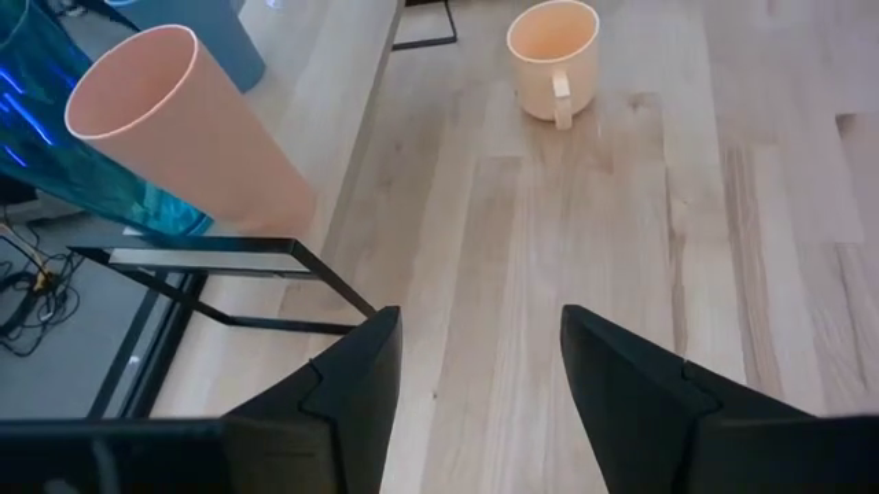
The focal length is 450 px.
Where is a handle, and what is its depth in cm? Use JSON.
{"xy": [559, 77], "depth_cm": 40.9}
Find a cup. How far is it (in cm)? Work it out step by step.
Location: (554, 32)
Opposite edges: (514, 62), (596, 66)
Size in the image = √((596 − 514)² + (66 − 62)²) = 82 px
True size ≈ 8.0 cm
Depth = focal length × true size / size in the image = 450 × 8.0 / 82 = 43.9 cm
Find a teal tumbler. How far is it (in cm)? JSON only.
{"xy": [47, 158], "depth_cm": 24.9}
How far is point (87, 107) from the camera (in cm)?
22.7
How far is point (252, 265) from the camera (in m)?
0.30
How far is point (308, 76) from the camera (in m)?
0.40
